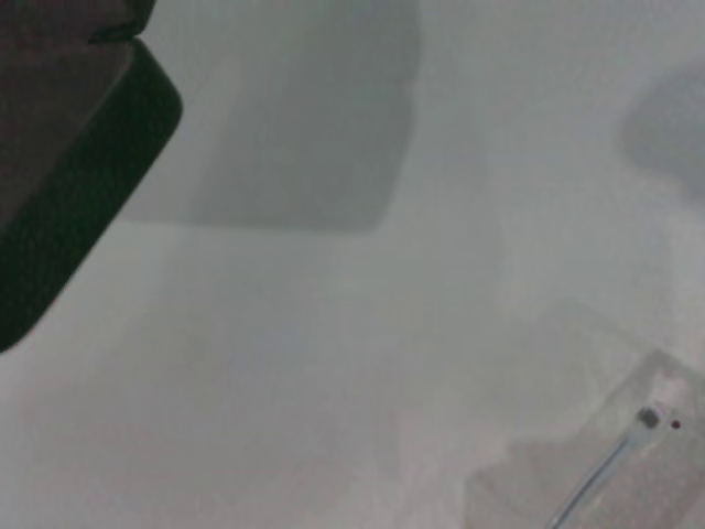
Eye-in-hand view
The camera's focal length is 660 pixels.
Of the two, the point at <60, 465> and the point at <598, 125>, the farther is the point at <60, 465>.
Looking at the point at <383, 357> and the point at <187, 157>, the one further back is the point at <187, 157>.
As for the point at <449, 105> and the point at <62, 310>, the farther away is the point at <62, 310>.
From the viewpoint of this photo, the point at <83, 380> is 29.1 centimetres away.
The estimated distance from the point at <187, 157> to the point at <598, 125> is 17.3 centimetres.
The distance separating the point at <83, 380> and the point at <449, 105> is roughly 19.4 centimetres.
